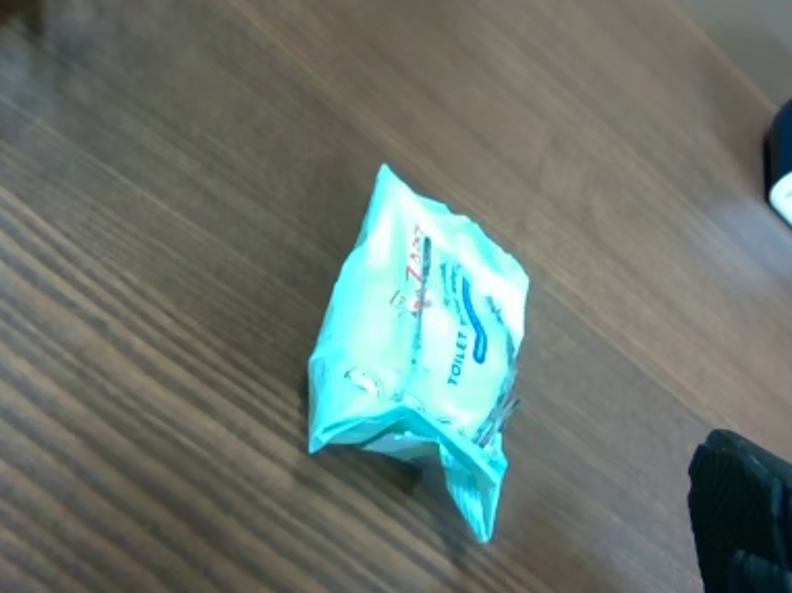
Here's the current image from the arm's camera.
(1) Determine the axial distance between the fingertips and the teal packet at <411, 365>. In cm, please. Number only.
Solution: 10.1
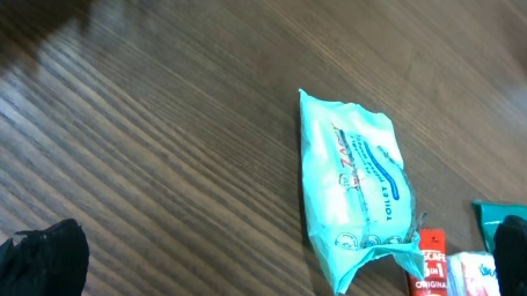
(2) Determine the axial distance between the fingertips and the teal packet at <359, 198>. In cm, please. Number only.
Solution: 9.3
